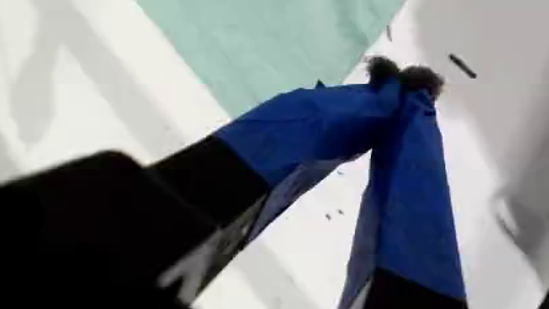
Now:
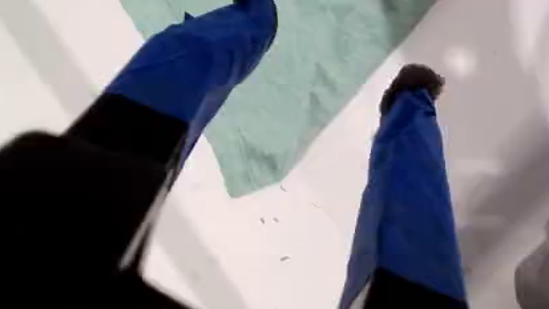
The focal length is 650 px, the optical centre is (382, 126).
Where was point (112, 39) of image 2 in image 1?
[159, 46]
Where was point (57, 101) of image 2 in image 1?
[124, 128]
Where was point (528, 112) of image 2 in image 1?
out of view
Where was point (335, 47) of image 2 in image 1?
out of view
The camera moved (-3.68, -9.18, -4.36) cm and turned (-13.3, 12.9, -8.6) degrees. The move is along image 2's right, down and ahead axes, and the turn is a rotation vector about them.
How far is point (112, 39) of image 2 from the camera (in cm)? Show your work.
Match in image 1: (159, 46)
Lens distortion: small
With the camera's turn undone = (159, 46) rotated by (13.3, -12.9, 8.6) degrees = (-14, -186)
Shift in y = -186 - 39 = -225 px
Pixels from centre = -186 - 126 = -312 px
Depth = (focal length * move down - pixels from centre * move ahead) / shift = (650 * (-9.18) - (-312) * (-4.36)) / (-225) = (-5967 - 1360.32) / (-225) = -7327.32 / (-225) = 32.6 cm
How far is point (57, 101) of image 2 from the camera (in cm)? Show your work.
Match in image 1: (124, 128)
Lens distortion: small
With the camera's turn undone = (124, 128) rotated by (13.3, -12.9, 8.6) degrees = (-64, -94)
Shift in y = -94 - 101 = -195 px
Pixels from centre = -94 - 126 = -220 px
Depth = (focal length * move down - pixels from centre * move ahead) / shift = (650 * (-9.18) - (-220) * (-4.36)) / (-195) = (-5967 - 959.2) / (-195) = -6926.2 / (-195) = 35.5 cm
